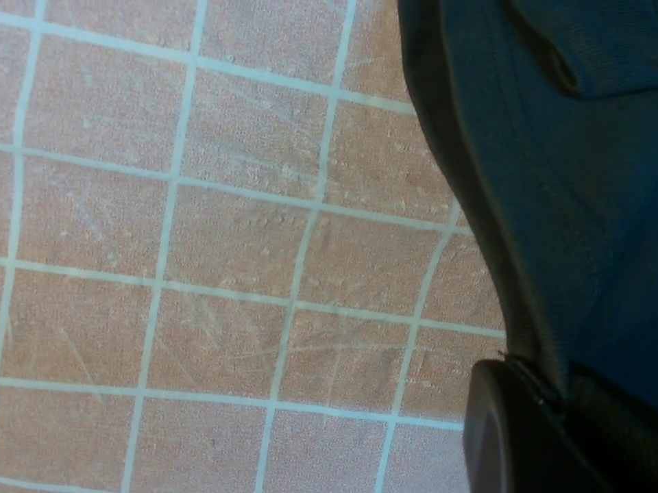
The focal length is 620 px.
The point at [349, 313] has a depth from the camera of 230 millimetres.
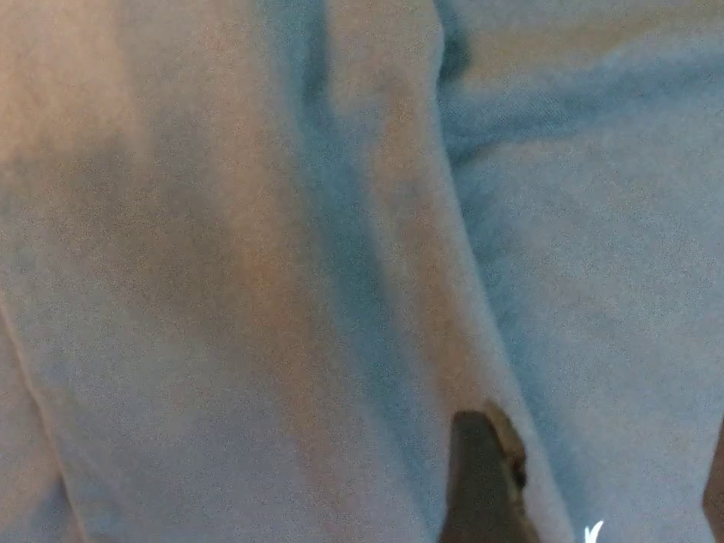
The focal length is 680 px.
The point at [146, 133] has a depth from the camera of 212 millimetres.
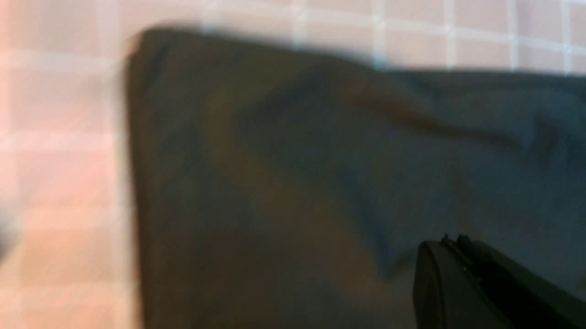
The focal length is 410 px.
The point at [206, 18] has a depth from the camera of 213 millimetres.
